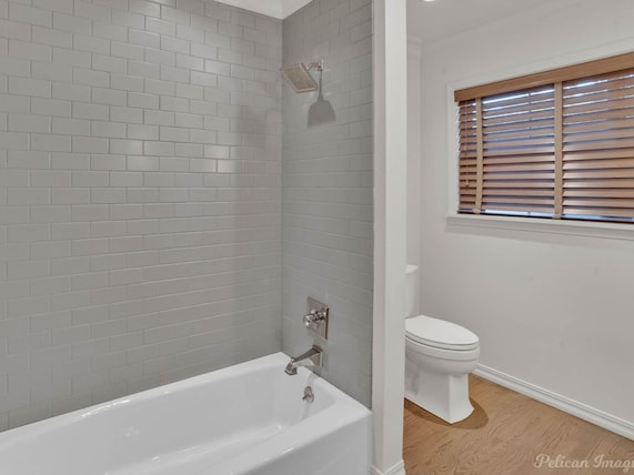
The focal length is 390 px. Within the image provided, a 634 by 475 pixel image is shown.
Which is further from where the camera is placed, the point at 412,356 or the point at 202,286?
the point at 412,356

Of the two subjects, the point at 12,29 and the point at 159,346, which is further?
the point at 159,346

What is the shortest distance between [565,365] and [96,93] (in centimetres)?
307

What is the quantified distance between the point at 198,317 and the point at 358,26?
159 centimetres

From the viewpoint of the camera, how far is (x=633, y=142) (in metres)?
2.27

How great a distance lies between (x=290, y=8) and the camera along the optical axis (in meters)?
2.10

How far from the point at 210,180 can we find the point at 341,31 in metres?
0.95

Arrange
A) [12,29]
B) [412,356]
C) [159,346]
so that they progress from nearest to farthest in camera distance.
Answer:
[12,29] → [159,346] → [412,356]

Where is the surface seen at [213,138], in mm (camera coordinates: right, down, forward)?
(-529, -507, 1961)

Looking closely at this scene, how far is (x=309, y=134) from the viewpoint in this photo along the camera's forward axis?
79.1 inches

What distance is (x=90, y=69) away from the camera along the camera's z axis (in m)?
1.62

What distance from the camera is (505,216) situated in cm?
285

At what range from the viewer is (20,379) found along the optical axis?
5.02ft

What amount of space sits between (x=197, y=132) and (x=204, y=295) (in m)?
0.83

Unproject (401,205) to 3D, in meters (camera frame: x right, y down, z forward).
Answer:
(0.36, -0.14, 1.68)

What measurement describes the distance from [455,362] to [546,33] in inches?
85.8

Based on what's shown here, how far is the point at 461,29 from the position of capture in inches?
117

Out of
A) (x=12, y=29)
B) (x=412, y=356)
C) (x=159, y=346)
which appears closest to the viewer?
(x=12, y=29)

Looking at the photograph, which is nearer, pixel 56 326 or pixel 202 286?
pixel 56 326

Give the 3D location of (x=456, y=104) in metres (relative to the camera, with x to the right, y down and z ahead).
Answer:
(1.10, -1.05, 3.12)

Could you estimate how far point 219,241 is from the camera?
6.63ft

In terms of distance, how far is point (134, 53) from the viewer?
1.72m

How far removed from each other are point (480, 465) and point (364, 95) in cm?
193
